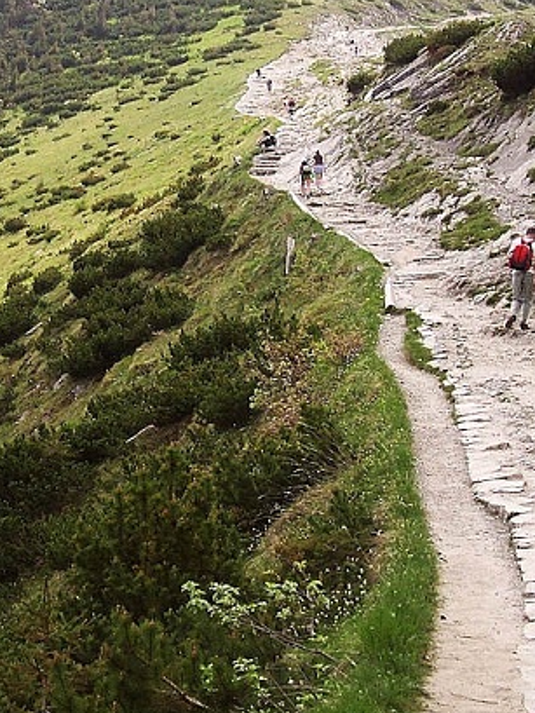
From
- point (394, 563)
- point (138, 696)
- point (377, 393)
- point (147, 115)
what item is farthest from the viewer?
point (147, 115)

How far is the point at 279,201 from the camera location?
90.9 feet

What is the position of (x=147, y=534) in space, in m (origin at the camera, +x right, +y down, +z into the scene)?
(-1.17, 1.73, 8.94)

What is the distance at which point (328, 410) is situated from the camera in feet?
43.2

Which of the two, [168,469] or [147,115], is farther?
[147,115]

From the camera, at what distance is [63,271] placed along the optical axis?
32.5m

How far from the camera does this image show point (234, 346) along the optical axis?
18.0 m

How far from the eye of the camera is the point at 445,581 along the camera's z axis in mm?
8085

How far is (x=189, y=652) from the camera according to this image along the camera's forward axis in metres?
6.33

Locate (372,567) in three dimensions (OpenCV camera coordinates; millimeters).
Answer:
(978, 1966, 8490)

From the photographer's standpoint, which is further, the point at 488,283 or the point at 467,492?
the point at 488,283

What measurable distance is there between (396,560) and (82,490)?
8606 mm

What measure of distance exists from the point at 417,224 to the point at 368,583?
1784cm

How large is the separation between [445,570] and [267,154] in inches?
1097

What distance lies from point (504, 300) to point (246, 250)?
32.0ft

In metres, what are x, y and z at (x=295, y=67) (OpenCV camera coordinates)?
(1.79, -18.63, 57.59)

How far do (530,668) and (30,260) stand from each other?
110 feet

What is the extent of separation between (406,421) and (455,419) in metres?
0.77

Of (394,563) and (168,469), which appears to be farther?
(168,469)

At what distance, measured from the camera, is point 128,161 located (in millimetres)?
48285

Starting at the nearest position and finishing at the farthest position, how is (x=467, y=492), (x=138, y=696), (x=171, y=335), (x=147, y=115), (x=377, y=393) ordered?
(x=138, y=696) → (x=467, y=492) → (x=377, y=393) → (x=171, y=335) → (x=147, y=115)

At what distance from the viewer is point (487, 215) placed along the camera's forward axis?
22183 mm

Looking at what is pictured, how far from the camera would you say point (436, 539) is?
8.97 m
